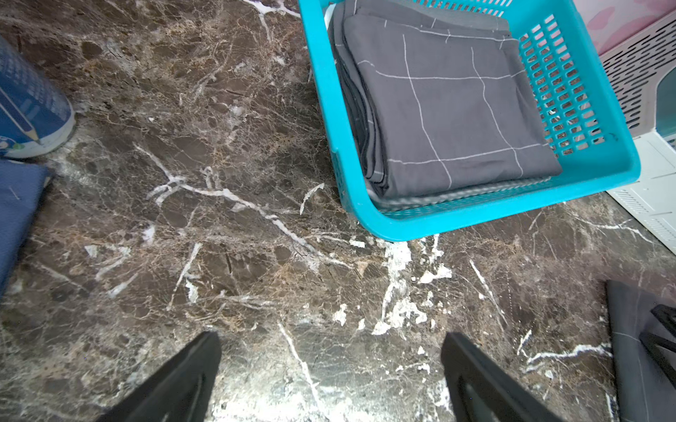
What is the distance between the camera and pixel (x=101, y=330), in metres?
0.178 m
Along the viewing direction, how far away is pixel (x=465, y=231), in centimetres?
29.8 cm
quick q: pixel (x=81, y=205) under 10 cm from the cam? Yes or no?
no
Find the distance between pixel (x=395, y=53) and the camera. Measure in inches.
8.4 in
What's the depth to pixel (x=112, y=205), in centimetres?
19.7 cm
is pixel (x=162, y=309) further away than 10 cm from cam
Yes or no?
yes
